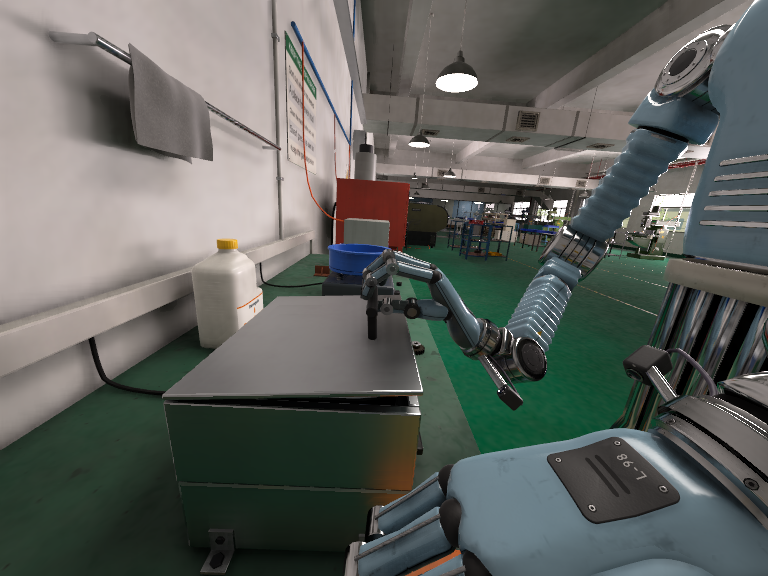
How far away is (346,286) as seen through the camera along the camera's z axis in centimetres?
102.6

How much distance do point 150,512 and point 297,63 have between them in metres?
2.027

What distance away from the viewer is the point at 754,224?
314mm

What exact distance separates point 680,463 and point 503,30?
7.128 meters

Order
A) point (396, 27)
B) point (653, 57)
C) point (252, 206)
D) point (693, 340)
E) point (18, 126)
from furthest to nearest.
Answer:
point (653, 57), point (396, 27), point (252, 206), point (18, 126), point (693, 340)

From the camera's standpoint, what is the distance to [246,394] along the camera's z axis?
0.255 m

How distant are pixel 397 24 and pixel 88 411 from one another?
22.494 ft

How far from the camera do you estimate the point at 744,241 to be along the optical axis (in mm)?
324

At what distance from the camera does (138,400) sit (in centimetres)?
52.0

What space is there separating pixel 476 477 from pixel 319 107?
8.687ft

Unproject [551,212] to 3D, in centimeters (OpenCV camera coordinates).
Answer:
(1007.3, -454.0, 1676.2)

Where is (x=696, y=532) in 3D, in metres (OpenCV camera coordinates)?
(0.122, 0.096, 0.109)

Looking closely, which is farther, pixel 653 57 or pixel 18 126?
pixel 653 57

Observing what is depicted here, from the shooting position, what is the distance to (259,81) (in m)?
1.160

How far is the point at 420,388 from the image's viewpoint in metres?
0.259

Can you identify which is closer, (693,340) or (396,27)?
(693,340)

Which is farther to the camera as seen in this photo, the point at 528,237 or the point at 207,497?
the point at 528,237

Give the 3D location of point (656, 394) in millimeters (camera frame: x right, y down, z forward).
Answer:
(392, 153, 400)

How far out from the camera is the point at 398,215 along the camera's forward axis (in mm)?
2422

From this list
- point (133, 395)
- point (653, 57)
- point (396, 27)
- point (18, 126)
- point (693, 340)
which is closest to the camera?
point (693, 340)

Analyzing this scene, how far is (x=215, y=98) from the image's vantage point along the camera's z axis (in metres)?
0.869

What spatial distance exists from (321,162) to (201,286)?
2.069 meters

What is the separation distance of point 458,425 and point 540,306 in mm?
260
